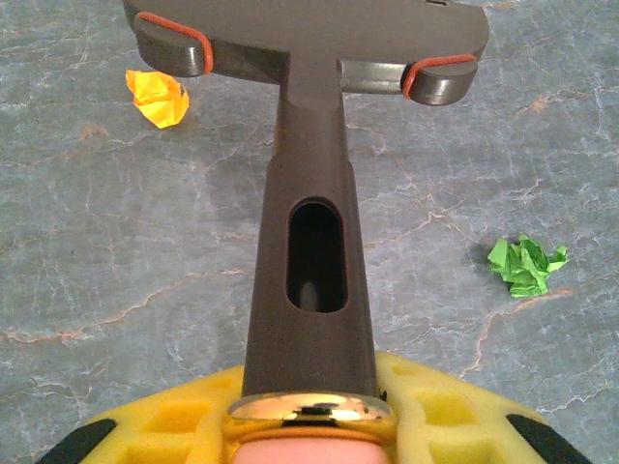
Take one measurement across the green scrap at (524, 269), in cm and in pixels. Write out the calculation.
Real size: about 4.8 cm
Edges: (517, 297), (532, 240)
Size in the image = sqrt((532 - 517)^2 + (297 - 240)^2) = 59 px
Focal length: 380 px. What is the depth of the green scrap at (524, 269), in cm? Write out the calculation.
Depth = focal length * real size / size in the image = 380 * 4.8 / 59 = 30.9 cm
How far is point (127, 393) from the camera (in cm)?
26.1
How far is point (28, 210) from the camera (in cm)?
27.1
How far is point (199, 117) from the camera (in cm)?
29.7
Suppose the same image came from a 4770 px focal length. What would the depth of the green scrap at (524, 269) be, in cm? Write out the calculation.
Depth = focal length * real size / size in the image = 4770 * 4.8 / 59 = 388.1 cm
